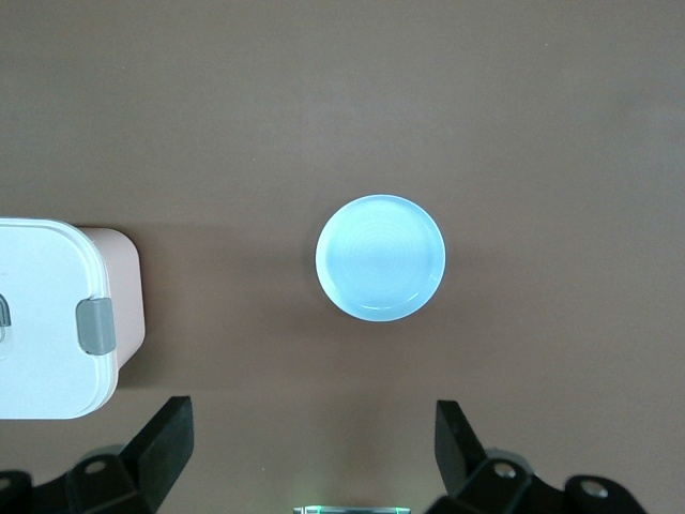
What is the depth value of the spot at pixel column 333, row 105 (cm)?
roughly 56.9 cm

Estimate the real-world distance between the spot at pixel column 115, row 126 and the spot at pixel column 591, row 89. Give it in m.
roughly 0.662 m

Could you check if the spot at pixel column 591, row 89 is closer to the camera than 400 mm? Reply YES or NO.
NO

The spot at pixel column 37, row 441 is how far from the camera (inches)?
roughly 26.5 in

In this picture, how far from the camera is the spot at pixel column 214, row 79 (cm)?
roughly 56.3 cm

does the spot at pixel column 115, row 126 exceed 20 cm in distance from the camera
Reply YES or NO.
YES

